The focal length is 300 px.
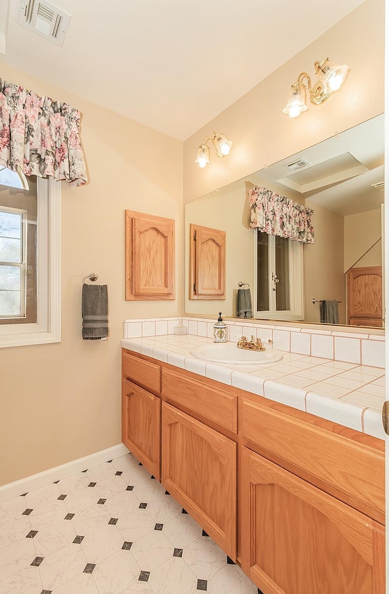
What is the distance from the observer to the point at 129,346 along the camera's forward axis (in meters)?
2.06

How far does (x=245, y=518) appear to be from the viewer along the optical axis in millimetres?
1131

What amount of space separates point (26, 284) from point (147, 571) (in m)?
1.62

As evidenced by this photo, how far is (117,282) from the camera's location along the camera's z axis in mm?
2141

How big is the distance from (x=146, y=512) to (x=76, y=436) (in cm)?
69

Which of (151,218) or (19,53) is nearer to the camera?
(19,53)

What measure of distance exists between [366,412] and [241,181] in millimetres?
1583

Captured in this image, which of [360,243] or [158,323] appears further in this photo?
[158,323]

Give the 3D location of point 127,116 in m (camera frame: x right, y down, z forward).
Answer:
(-0.50, -1.33, 2.19)

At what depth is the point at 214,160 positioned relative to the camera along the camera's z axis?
2189 mm

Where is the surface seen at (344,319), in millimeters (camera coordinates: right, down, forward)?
(720, 110, 1425)

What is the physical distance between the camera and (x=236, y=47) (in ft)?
5.22

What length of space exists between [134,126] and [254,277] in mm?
1472

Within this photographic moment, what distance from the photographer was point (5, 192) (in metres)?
1.79

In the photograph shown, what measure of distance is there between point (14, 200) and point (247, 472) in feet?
6.37

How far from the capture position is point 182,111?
2.12m

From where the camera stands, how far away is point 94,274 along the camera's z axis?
6.65ft

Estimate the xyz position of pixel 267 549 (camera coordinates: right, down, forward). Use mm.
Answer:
(258, 897, 1053)

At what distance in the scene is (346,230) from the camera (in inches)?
56.0

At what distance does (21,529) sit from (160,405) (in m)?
0.89

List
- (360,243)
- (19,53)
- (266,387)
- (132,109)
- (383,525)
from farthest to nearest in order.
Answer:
1. (132,109)
2. (19,53)
3. (360,243)
4. (266,387)
5. (383,525)

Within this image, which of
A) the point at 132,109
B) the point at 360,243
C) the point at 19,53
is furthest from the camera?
the point at 132,109

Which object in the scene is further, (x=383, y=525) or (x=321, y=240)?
(x=321, y=240)
